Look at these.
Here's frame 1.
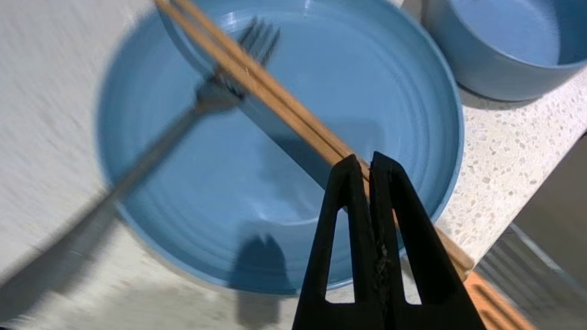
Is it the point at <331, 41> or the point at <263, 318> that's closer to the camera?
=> the point at <263, 318>
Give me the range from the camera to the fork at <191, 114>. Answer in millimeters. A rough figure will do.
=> 265 mm
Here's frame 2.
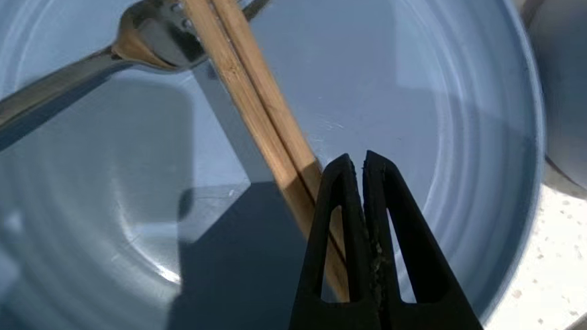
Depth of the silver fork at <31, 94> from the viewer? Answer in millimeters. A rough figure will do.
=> 140 mm
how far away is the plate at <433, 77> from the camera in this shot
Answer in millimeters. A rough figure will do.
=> 173 mm
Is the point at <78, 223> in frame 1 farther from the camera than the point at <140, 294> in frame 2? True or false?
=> true
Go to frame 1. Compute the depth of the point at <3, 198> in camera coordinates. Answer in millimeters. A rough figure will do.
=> 256 mm
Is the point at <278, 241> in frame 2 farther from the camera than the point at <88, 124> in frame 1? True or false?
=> false
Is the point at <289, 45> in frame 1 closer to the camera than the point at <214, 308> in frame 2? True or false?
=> false
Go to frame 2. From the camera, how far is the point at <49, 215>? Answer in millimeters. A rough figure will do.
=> 144 mm
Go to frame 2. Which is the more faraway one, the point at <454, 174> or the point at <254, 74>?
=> the point at <454, 174>
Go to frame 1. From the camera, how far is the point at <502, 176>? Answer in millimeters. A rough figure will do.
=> 263 mm
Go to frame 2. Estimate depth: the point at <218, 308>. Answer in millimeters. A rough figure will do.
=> 153 mm
